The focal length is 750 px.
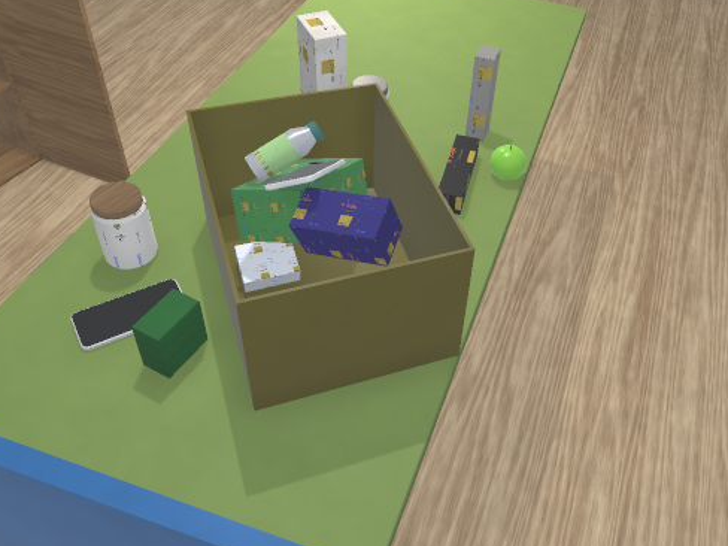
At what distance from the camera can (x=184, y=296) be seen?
106.5 cm

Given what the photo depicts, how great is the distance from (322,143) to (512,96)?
528mm

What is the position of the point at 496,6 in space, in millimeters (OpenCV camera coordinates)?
(335, -677, 1850)

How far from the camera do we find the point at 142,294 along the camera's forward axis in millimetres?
1169

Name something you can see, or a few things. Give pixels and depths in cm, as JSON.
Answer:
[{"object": "bottle", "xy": [284, 151], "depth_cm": 109.7}, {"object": "box", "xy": [482, 91], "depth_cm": 137.6}]

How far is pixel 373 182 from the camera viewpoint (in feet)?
4.41

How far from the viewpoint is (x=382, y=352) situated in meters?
1.03

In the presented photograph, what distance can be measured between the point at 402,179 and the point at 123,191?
42.1 cm

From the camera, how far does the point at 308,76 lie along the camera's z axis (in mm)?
1462

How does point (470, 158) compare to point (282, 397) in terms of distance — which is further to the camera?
point (470, 158)

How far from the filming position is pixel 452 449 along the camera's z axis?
1692 mm

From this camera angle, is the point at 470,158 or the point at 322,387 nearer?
the point at 322,387

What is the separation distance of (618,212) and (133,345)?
5.287ft

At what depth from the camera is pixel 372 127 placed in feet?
4.12

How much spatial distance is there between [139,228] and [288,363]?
0.35 m

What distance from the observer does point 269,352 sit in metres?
0.96

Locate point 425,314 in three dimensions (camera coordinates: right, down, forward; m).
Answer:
(0.083, 0.055, 1.002)
